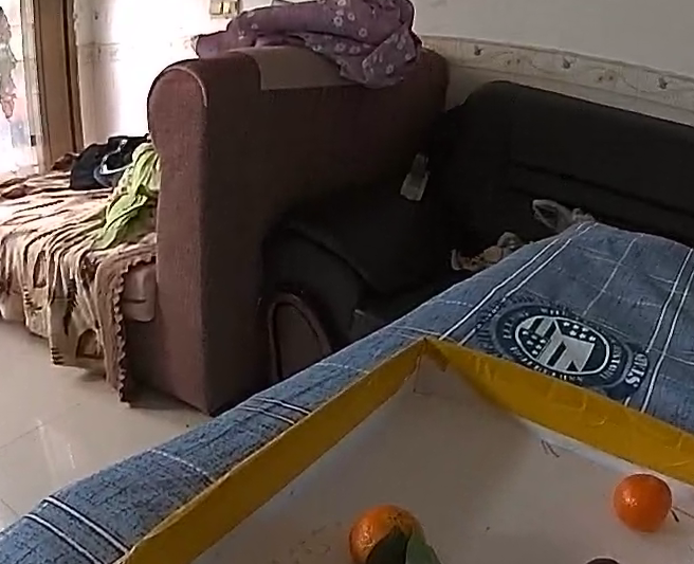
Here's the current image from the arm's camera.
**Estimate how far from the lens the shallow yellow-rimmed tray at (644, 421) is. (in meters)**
around 0.37 metres

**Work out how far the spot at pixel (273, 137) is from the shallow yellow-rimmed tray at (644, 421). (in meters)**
around 1.23 metres

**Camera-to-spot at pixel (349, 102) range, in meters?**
around 1.62 metres

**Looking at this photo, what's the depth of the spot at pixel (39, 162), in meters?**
around 3.07 metres

